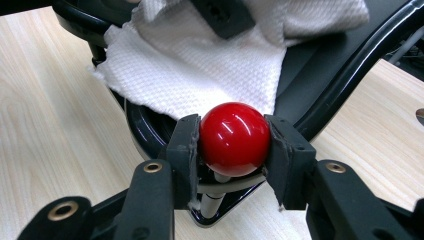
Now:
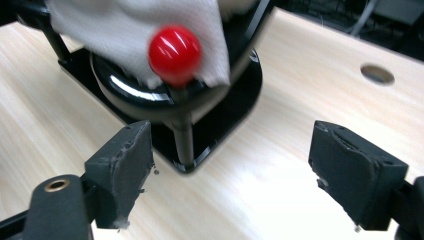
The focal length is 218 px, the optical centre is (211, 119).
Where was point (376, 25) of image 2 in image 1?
[420, 53]
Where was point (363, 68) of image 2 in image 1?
[419, 112]
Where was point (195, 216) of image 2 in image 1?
out of view
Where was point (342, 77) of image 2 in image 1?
[395, 119]
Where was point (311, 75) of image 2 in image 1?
[360, 111]
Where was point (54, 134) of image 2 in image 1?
[88, 132]
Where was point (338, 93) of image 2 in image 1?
[389, 138]
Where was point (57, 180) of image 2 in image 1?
on the gripper
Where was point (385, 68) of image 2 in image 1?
out of view
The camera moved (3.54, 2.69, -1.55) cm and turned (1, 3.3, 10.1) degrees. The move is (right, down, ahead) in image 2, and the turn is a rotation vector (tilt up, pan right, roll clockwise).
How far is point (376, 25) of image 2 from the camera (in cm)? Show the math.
Match in image 1: (420, 53)
Lens distortion: small
Without the rotation = (420, 53) rotated by (-1, -3.3, -10.1) degrees = (383, 28)
Parallax in x = 383 - 376 = 7 px, too small to triangulate
Depth by eye: about 157.2 cm
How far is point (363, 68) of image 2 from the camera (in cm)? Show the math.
Match in image 1: (419, 112)
Lens distortion: small
Without the rotation = (419, 112) rotated by (-1, -3.3, -10.1) degrees = (392, 83)
Parallax in x = 392 - 363 = 29 px
Pixels from centre = 392 - 211 = 181 px
Depth = (focal length * move right - pixels from centre * move ahead) / parallax = (218 * 3.54 - 181 * (-1.55)) / 29 = (771.72 - (-280.55)) / 29 = 1052.27 / 29 = 36.3 cm
